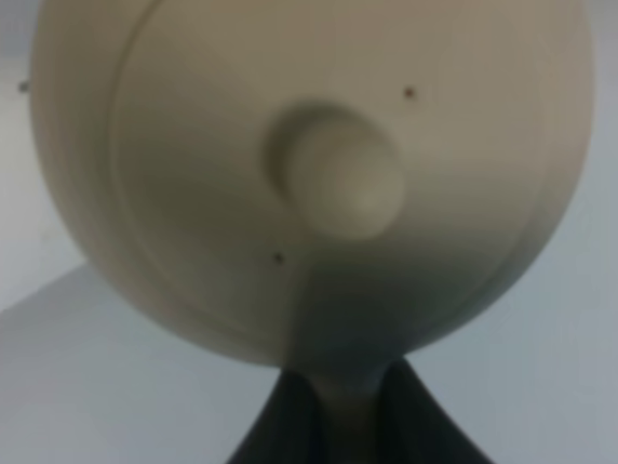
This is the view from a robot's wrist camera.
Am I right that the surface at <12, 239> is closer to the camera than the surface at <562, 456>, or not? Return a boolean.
True
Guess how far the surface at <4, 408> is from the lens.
Looking through the camera, the surface at <4, 408> is about 42.0 centimeters away.
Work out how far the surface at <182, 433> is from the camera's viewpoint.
The range from the camera to the surface at <182, 433> is 41.2 centimeters.
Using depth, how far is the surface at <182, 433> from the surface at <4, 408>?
Going straight from the surface at <182, 433> to the surface at <4, 408> covers 11.5 centimeters.
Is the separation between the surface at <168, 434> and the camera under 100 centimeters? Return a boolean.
True
